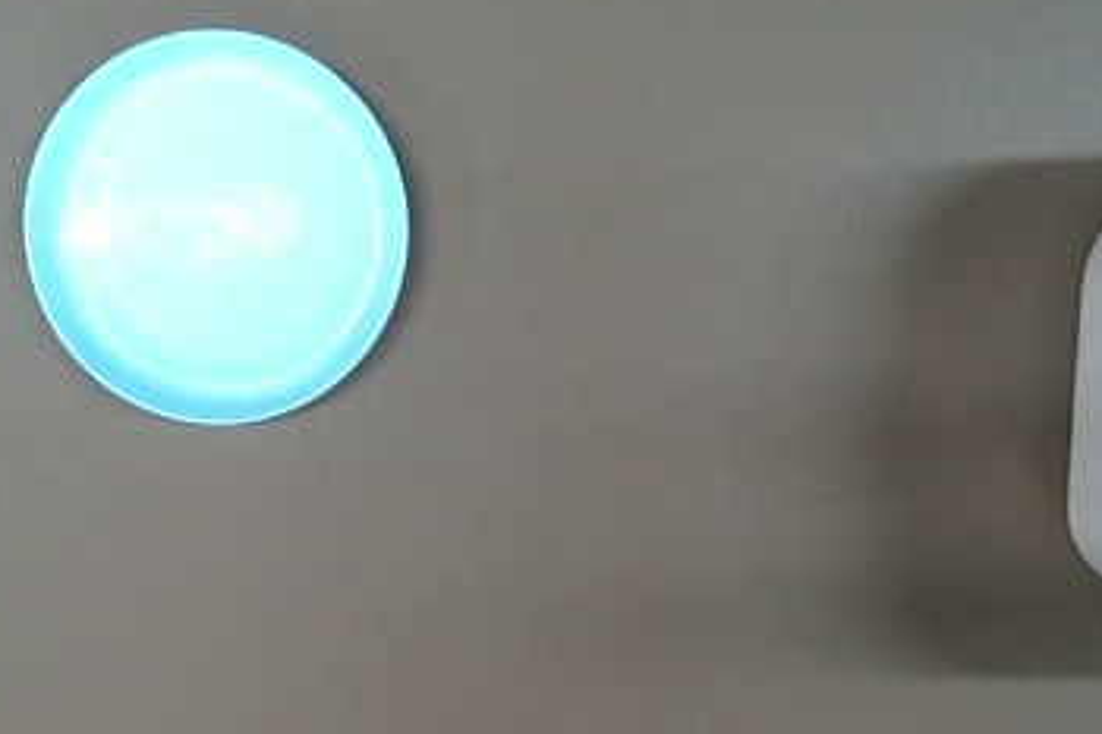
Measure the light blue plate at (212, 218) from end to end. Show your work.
True span ≈ 18.5 cm
Edge pixels: (215, 33), (215, 423)
Span in pixels = 423 - 33 = 390 px
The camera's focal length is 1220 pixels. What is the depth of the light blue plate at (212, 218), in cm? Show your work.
Distance from the camera = focal length × true span / span in pixels = 1220 × 18.5 / 390 = 57.9 cm
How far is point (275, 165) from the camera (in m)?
0.588
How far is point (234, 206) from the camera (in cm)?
59.3
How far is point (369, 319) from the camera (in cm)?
59.4
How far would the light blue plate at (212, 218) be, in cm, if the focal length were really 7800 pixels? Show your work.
Distance from the camera = focal length × true span / span in pixels = 7800 × 18.5 / 390 = 370.0 cm
